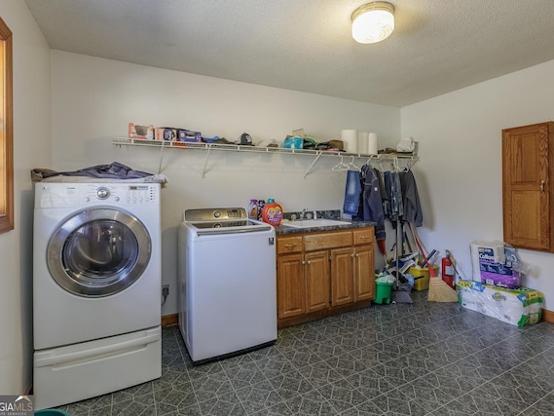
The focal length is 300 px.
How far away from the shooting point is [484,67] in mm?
2804

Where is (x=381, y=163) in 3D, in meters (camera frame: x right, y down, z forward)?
(1.43, -0.61, 4.03)

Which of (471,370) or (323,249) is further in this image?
(323,249)

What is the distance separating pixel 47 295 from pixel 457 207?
3927 millimetres

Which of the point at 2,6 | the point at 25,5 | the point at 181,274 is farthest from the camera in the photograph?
the point at 181,274

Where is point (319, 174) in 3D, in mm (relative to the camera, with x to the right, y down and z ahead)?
(520, -400, 3573)

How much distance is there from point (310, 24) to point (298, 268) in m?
1.95

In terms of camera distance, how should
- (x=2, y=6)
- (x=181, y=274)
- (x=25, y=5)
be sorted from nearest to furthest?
(x=2, y=6)
(x=25, y=5)
(x=181, y=274)

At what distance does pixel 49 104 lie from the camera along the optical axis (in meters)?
2.35

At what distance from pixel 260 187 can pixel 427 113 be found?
7.96 feet

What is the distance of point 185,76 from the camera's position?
286cm

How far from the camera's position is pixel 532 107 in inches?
110

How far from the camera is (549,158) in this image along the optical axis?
2.64m

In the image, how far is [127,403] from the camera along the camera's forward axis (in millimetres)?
1759

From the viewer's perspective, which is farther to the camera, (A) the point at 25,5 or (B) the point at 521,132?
(B) the point at 521,132

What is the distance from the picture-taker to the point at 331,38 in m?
2.25

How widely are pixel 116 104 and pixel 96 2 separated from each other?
2.96 feet

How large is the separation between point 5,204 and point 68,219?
30 cm

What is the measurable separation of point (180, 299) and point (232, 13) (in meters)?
2.20

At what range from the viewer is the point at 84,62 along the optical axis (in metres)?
2.50

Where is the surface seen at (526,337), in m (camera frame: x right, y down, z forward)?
(2.07, 1.07, 2.41)

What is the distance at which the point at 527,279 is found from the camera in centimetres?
287
